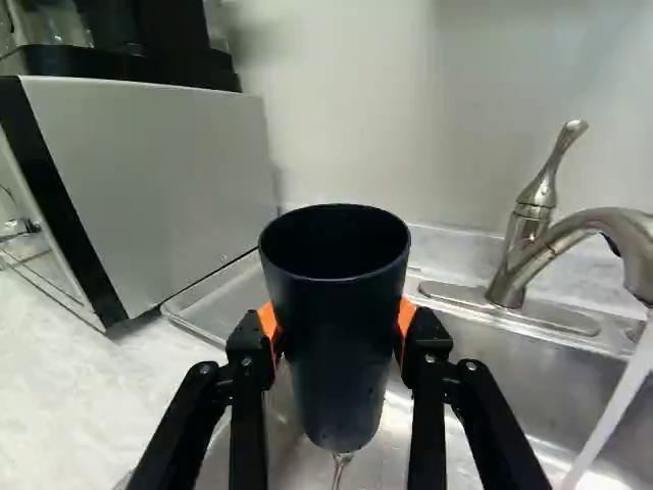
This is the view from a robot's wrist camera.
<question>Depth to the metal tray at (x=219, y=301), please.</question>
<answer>Approx. 41.5 cm</answer>
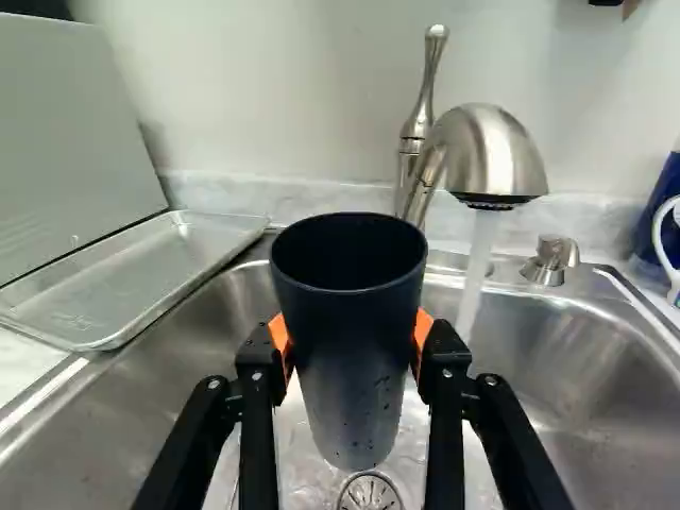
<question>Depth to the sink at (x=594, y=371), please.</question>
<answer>Approx. 29.8 cm</answer>
